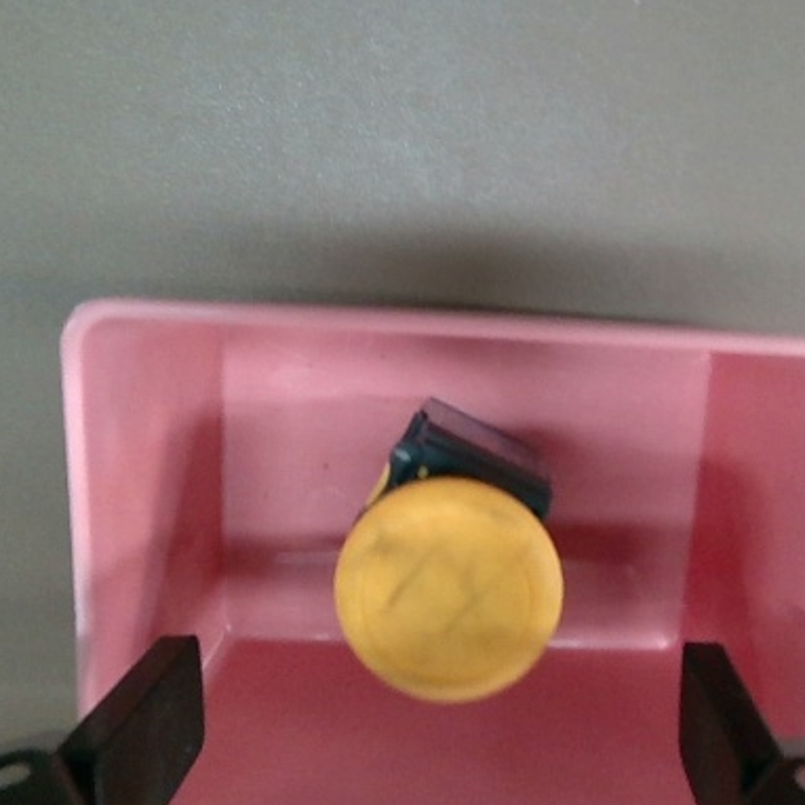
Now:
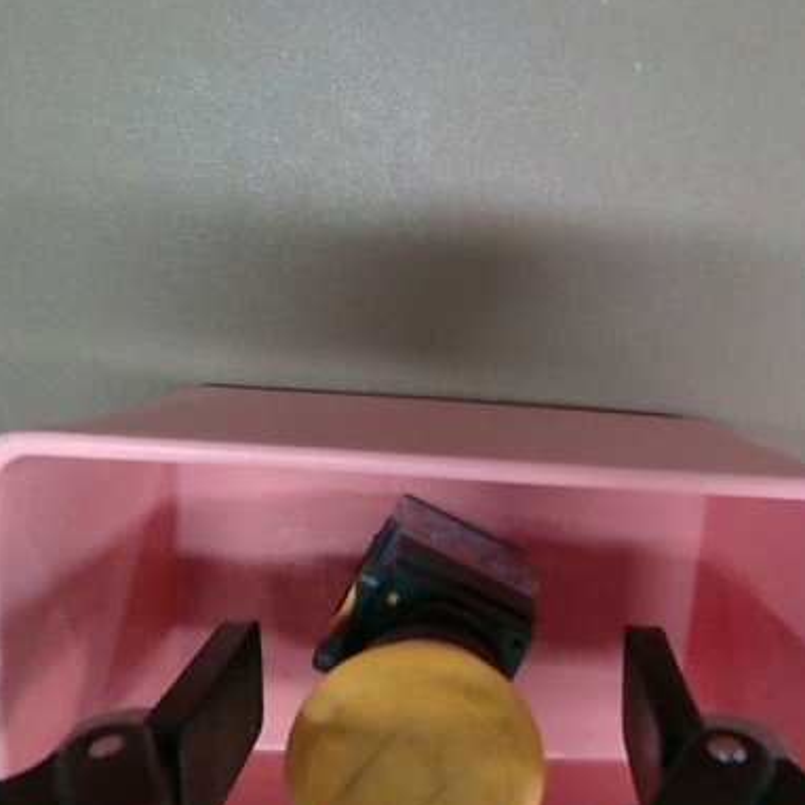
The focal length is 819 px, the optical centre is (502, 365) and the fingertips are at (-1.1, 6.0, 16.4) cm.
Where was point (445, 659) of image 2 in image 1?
[473, 490]
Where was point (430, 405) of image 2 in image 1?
[449, 310]
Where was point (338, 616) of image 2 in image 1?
[374, 488]
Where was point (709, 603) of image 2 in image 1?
[708, 496]
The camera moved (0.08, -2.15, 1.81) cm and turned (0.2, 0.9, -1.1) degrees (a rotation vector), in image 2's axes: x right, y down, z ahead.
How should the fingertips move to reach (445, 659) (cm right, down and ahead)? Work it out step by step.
Same point in image 1: (473, 490)
Lens distortion: small
Corrected for the turn = (473, 490) rotated by (-0.2, -0.9, 1.1) degrees = (458, 492)
Disparity in y = 492 − 659 = -167 px
Pixels from centre = 492 − 365 = 127 px
Depth = (focal length × move down − pixels from centre × move ahead) ÷ disparity = (819 × (-2.15) − 127 × 1.81) ÷ (-167) = (-1760.85 − 229.87) ÷ (-167) = -1990.72 ÷ (-167) = 11.9 cm
Right of the camera = (x − centre x) × depth ÷ focal length = (445 − 502) × 11.9 ÷ 819 = -0.8 cm
Down from the camera = (y − centre y) × depth ÷ focal length = (659 − 365) × 11.9 ÷ 819 = 4.3 cm
Offset = (right, down, depth) − fingertips = (-0.8, 4.3, 11.9) − (-1.1, 6.0, 16.4) = (0.3, -1.7, -4.5) cm
Between the fingers? no
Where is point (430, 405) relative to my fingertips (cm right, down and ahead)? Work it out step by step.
Same point in image 1: (449, 310)
Lens distortion: small
Corrected for the turn = (449, 310) rotated by (-0.2, -0.9, 1.1) degrees = (437, 312)
Disparity in y = 312 − 405 = -93 px
Pixels from centre = 312 − 365 = -53 px
Depth = (focal length × move down − pixels from centre × move ahead) ÷ disparity = (819 × (-2.15) − (-53) × 1.81) ÷ (-93) = (-1760.85 − (-95.93)) ÷ (-93) = -1664.92 ÷ (-93) = 17.9 cm
Right of the camera = (x − centre x) × depth ÷ focal length = (430 − 502) × 17.9 ÷ 819 = -1.6 cm
Down from the camera = (y − centre y) × depth ÷ focal length = (405 − 365) × 17.9 ÷ 819 = 0.9 cm
Offset = (right, down, depth) − fingertips = (-1.6, 0.9, 17.9) − (-1.1, 6.0, 16.4) = (-0.5, -5.1, 1.5) cm
Between the fingers? no
